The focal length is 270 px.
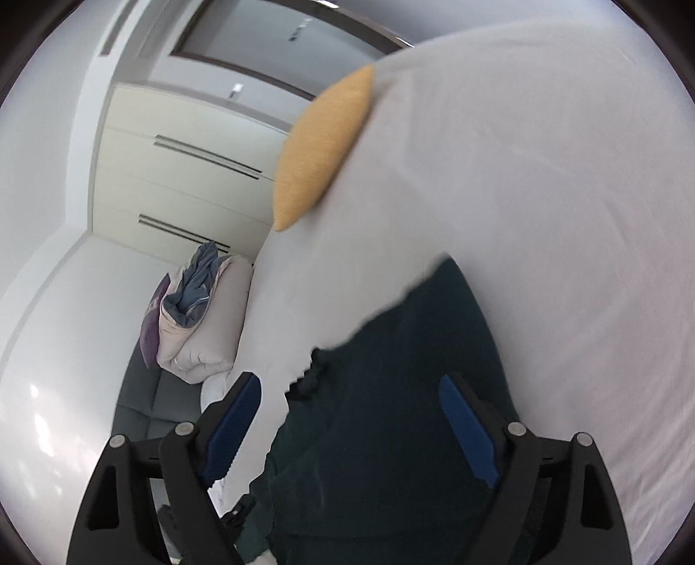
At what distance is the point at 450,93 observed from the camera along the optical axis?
260 mm

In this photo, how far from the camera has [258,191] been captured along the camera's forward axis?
6.587 feet

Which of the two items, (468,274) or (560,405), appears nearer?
(560,405)

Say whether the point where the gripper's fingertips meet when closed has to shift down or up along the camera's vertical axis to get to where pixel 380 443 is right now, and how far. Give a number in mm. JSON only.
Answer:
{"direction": "down", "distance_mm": 72}

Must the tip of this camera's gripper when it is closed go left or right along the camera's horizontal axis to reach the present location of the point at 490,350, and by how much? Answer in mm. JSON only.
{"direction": "right", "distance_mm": 78}

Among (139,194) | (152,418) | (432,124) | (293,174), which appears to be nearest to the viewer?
(432,124)

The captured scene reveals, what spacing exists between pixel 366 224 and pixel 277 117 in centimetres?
237.2

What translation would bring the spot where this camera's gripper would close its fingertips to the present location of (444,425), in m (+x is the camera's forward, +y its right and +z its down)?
(0.011, 0.057, 0.040)

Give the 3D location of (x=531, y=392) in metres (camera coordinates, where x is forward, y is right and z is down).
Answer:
(0.120, 0.105, 0.054)

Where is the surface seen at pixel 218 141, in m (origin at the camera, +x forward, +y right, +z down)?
(1.658, -1.017, -1.237)

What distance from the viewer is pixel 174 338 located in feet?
3.49

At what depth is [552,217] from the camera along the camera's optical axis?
0.434 ft

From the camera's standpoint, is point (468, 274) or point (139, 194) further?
point (139, 194)

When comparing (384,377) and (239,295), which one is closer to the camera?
(384,377)

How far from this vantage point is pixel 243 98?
1.83 m

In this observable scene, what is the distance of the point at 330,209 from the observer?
0.54m

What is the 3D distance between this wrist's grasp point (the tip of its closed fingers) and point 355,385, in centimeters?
11.6

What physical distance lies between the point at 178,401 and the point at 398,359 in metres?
1.61

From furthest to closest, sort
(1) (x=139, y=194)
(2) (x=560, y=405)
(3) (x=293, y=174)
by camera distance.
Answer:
1. (1) (x=139, y=194)
2. (3) (x=293, y=174)
3. (2) (x=560, y=405)

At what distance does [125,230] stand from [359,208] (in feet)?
8.73

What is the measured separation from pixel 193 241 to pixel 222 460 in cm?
256.8

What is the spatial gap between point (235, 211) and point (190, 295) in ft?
4.07

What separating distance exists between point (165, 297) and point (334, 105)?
1.07 m

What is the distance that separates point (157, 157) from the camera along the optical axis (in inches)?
61.09

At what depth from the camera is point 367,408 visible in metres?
0.21

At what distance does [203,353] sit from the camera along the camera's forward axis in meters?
1.10

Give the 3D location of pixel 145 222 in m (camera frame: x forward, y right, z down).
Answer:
(1.877, -1.878, -0.708)
